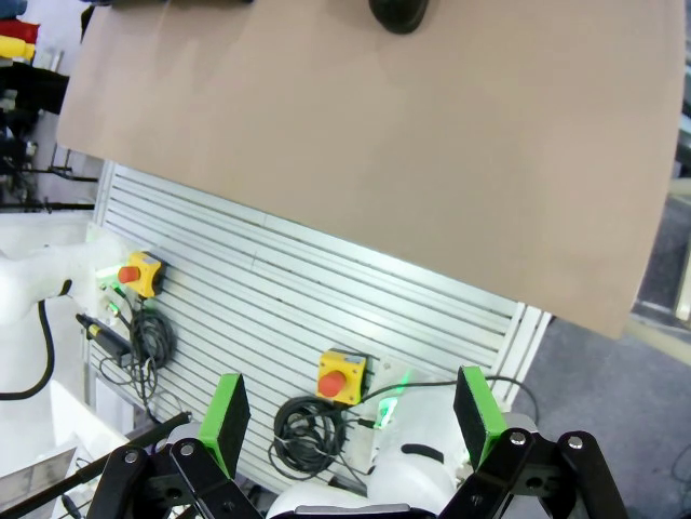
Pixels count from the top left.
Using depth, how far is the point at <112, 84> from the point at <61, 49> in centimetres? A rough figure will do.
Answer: 252 cm
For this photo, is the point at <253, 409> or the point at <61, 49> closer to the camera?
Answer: The point at <253, 409>
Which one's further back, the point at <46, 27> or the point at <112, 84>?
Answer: The point at <46, 27>
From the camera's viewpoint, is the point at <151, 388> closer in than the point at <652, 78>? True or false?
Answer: False
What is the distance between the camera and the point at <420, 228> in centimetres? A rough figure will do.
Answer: 50 cm
